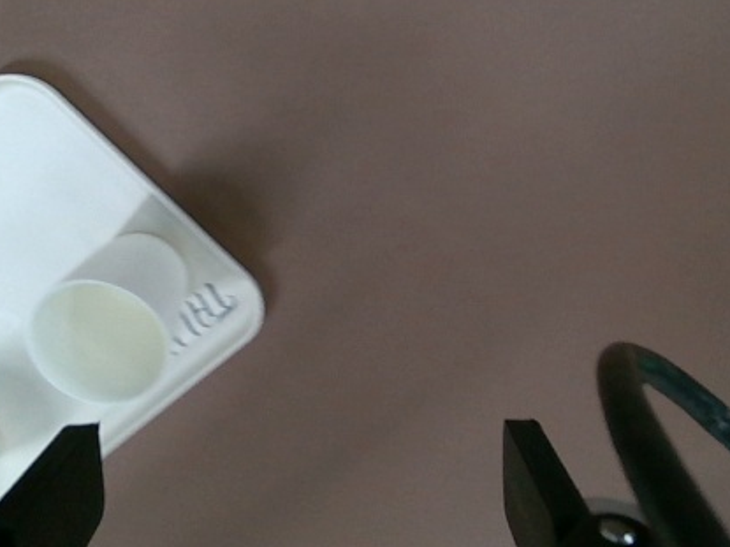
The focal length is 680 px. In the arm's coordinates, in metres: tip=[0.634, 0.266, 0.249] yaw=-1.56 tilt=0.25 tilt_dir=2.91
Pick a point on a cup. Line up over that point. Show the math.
Cup: pixel (99, 340)
Where the gripper would land: (349, 135)
Offset right in the image ≈ -0.138 m
Offset up in the image ≈ -0.100 m
Image right, in the arm's axes = (cos(yaw), sin(yaw)) = (cos(-1.56), sin(-1.56)) = (0.011, -1.000)
Image up, in the arm's axes = (-sin(yaw), cos(yaw)) = (1.000, 0.011)
Move = offset right × image right + offset up × image up = -0.138 × (0.011, -1.000) + (-0.100) × (1.000, 0.011) = (-0.102, 0.137) m
Target = tip + move = (0.634, 0.266) + (-0.102, 0.137) = (0.532, 0.403) m
Length of the move = √((-0.102)² + 0.137²) = 0.171 m
Lined up before the move (within 0.02 m)? 0.171 ≥ 0.02, so no
